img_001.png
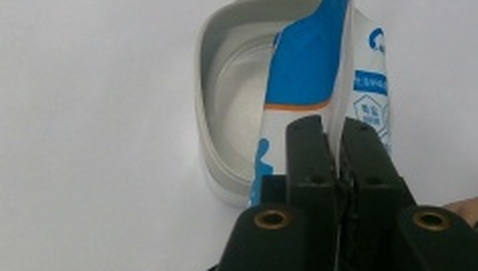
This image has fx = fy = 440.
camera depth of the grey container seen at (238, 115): 19 centimetres
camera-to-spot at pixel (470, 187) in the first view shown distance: 27 centimetres
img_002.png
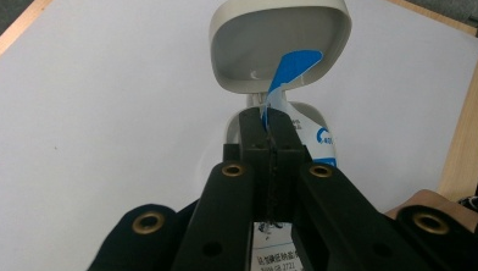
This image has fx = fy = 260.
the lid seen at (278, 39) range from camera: 15 centimetres
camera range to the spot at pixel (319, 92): 30 centimetres
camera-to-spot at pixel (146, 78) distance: 31 centimetres
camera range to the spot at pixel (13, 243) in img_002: 25 centimetres
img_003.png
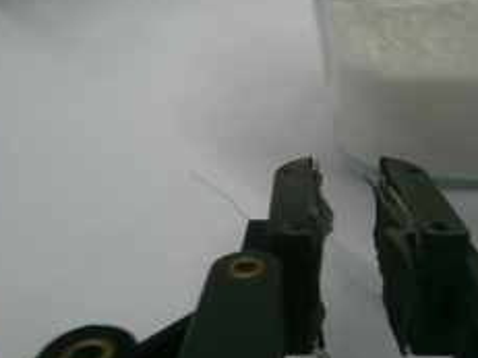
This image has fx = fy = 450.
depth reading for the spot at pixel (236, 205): 16 centimetres
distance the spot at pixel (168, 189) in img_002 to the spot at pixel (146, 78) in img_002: 13 centimetres
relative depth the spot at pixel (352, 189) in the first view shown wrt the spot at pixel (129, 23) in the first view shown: -20 centimetres
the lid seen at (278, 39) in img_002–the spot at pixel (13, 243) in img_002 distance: 30 centimetres
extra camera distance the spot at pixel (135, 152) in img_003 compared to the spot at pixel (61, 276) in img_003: 3 centimetres
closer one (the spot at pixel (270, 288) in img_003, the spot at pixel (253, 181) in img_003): the spot at pixel (270, 288) in img_003
